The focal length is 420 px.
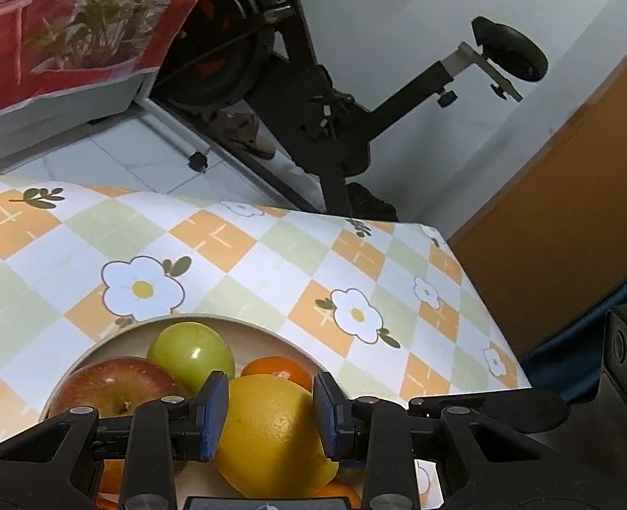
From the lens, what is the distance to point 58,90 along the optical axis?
0.75 m

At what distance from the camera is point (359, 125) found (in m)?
1.06

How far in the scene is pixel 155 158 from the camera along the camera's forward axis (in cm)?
110.6

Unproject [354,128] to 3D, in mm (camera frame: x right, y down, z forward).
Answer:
(113, -333, 1064)

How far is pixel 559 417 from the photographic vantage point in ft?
0.55

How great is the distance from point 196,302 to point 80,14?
29.57 inches

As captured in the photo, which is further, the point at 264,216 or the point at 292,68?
the point at 292,68

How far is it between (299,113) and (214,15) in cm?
37.8

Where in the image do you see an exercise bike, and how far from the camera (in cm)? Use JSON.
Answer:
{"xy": [311, 93], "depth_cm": 99.4}

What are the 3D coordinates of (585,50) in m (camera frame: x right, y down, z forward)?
(0.837, -0.624, 0.943)

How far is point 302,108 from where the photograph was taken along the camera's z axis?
1.08m

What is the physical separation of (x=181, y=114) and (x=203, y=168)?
210mm

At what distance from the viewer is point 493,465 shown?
0.225 ft

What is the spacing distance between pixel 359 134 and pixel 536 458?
106.5 centimetres

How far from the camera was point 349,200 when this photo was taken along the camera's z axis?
4.321 ft

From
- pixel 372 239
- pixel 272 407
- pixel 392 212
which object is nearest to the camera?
pixel 272 407

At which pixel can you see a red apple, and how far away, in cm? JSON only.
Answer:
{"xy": [111, 387], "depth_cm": 14.5}

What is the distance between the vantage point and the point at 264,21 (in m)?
0.96

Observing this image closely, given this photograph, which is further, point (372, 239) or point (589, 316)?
point (589, 316)
